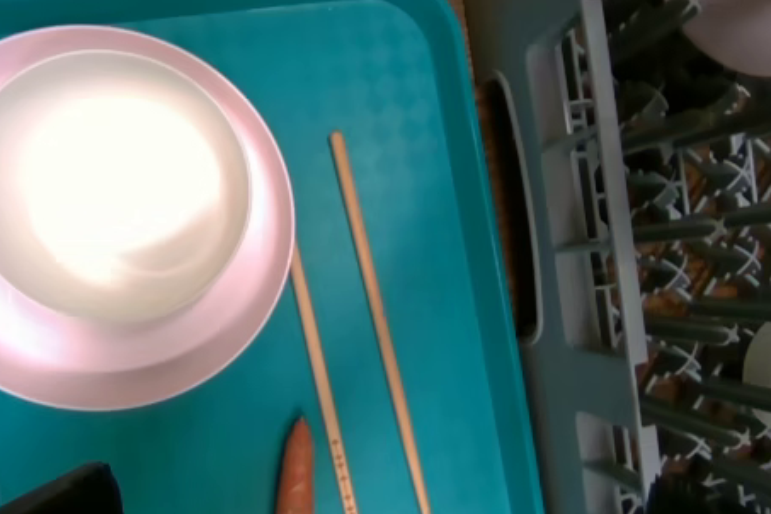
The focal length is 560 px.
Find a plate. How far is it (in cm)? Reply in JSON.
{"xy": [63, 361], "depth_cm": 27.9}
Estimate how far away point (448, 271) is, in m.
0.325
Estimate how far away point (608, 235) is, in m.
0.258
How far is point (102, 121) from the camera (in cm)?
28.0
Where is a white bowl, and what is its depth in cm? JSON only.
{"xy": [104, 174], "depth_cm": 28.2}
